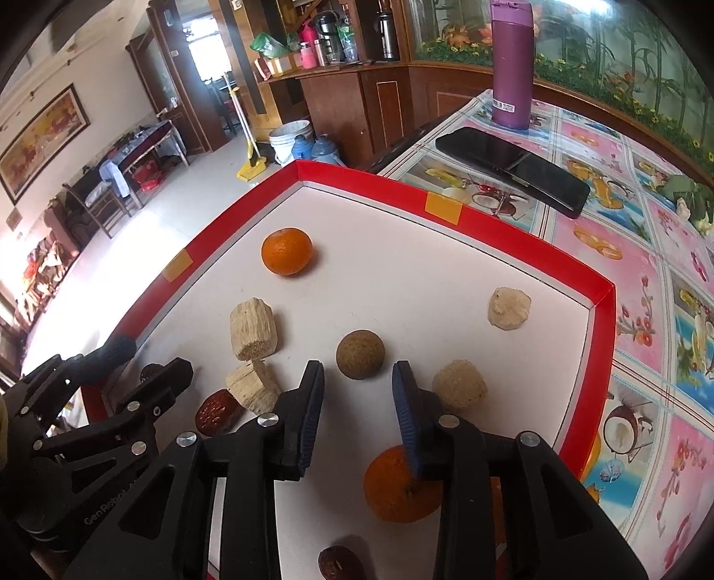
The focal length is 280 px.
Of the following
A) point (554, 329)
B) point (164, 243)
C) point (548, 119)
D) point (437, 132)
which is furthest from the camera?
point (164, 243)

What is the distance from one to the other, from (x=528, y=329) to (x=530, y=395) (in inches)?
1.49

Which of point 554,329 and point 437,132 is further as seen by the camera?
point 437,132

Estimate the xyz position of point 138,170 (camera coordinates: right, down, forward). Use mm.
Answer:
(-2866, -1691, 2480)

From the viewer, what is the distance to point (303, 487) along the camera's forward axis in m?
0.10

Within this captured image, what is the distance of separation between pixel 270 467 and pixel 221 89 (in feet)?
13.25

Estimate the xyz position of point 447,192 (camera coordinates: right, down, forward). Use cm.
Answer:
(8.1, -9.3, 21.8)

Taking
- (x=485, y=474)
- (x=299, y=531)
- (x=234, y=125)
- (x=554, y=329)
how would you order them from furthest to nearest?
1. (x=234, y=125)
2. (x=554, y=329)
3. (x=299, y=531)
4. (x=485, y=474)

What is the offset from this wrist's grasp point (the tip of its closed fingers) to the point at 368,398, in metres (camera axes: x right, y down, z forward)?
(0.005, 0.011, -0.006)

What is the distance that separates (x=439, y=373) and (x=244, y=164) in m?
2.50

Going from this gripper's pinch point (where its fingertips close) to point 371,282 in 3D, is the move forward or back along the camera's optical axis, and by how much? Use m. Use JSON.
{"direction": "forward", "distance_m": 0.031}

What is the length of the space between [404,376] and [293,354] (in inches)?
2.46

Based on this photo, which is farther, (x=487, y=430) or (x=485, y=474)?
(x=487, y=430)

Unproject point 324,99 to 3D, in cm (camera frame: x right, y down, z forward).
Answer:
(-16.7, -107.9, 120.4)

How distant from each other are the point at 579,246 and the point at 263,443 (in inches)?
9.46

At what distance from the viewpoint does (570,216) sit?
17.9cm

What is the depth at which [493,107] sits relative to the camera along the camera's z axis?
0.992ft

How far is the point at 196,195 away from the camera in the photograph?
6.740 ft

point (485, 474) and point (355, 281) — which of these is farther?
point (355, 281)

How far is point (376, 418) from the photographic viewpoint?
11.7 cm

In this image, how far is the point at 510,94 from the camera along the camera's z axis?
0.26 meters

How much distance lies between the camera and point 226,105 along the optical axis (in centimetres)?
264.3

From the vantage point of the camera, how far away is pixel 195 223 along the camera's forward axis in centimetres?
174.4

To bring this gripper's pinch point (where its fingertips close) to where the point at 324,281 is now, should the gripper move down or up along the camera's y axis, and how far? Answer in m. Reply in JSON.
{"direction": "up", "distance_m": 0.047}

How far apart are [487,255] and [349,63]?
146.5 centimetres

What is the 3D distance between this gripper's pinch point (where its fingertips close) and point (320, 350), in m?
0.02

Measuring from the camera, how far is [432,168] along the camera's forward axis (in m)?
0.24
